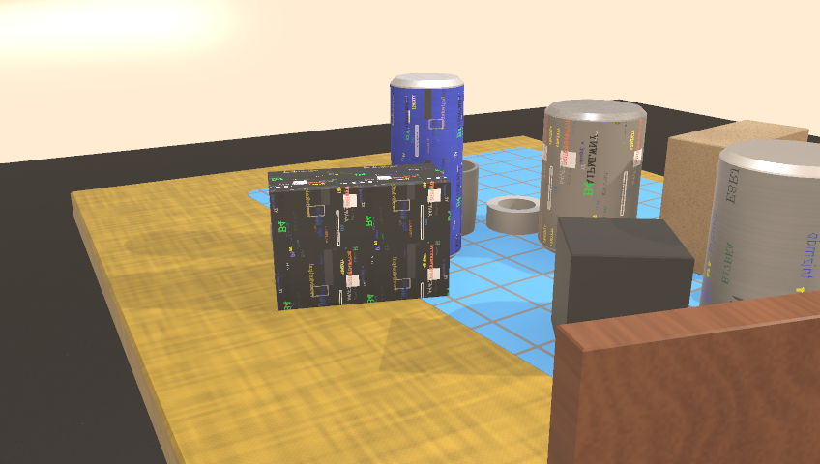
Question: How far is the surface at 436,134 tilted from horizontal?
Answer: 90 deg

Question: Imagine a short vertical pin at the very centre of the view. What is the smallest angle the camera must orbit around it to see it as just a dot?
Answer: 71 deg

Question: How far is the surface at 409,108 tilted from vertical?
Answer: 0 deg

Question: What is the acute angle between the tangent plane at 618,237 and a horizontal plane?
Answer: 0 deg

